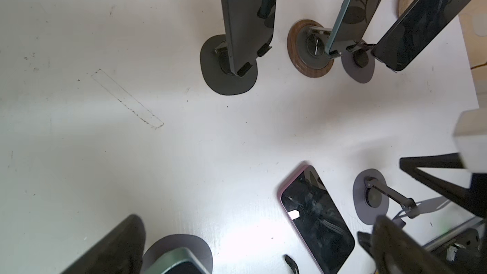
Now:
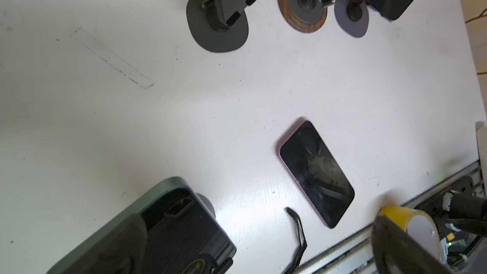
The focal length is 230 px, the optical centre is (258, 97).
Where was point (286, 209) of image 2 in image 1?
[284, 256]
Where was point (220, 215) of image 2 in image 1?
[218, 259]
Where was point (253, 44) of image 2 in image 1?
[261, 87]
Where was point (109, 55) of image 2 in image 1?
[124, 95]
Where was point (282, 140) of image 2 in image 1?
[284, 185]
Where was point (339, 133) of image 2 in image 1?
[341, 179]
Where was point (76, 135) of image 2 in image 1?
[85, 173]
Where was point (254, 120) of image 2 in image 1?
[257, 163]
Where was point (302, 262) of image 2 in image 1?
out of view
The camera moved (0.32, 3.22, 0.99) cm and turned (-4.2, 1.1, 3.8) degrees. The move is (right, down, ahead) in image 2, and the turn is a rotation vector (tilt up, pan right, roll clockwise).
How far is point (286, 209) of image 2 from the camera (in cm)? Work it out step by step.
Match in image 1: (284, 256)
Lens distortion: small, but non-square pixels can throw off triangulation
Depth by eye: about 31.1 cm
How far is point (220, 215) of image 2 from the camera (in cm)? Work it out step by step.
Match in image 1: (218, 259)
Lens distortion: small, but non-square pixels can throw off triangulation
Depth by eye: about 27.6 cm
